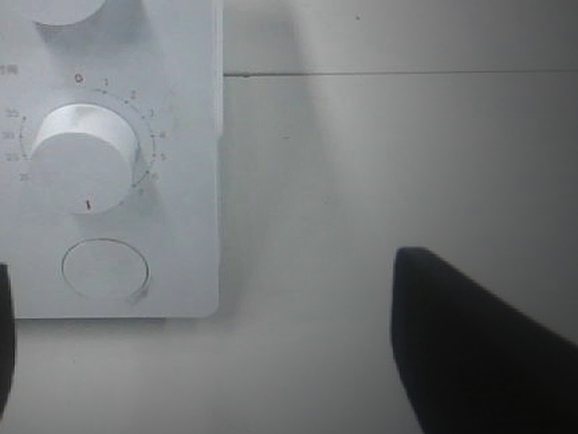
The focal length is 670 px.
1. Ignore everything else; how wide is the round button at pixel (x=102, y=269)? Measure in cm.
~3.6 cm
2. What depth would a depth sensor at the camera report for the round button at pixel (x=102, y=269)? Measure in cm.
~27.7 cm
